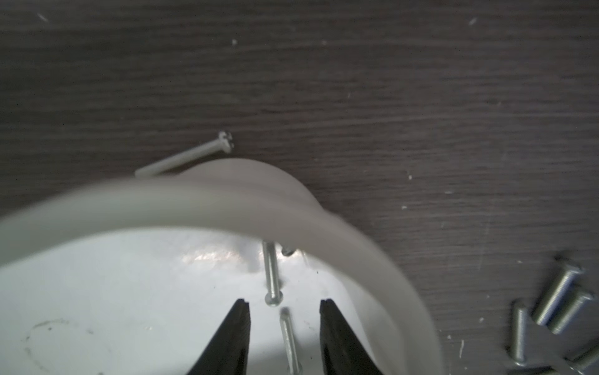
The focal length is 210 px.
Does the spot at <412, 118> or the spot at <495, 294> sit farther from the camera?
the spot at <495, 294>
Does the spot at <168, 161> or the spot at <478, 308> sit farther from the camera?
the spot at <478, 308>
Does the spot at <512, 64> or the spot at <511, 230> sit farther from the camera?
the spot at <511, 230>
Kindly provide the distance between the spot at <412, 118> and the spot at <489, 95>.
~1.3 inches
